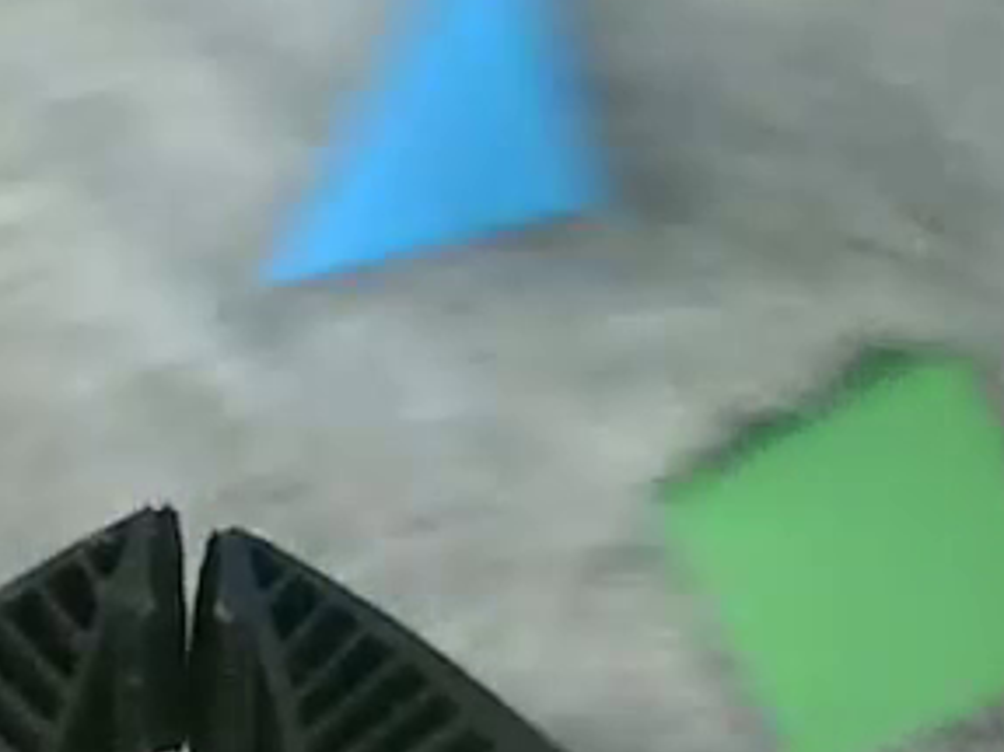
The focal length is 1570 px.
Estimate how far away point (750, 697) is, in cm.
18.2
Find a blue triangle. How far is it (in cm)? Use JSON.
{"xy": [463, 141], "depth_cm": 16.6}
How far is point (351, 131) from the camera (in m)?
0.17
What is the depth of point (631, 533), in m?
0.18
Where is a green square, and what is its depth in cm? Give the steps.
Position in the image: (876, 550)
Endpoints: (799, 419), (963, 716)
Size in pixels = √((963 - 799)² + (716 - 419)²) = 339 px
True size ≈ 3.7 cm
Depth = focal length · true size / size in pixels = 1570 · 3.7 / 339 = 17.1 cm
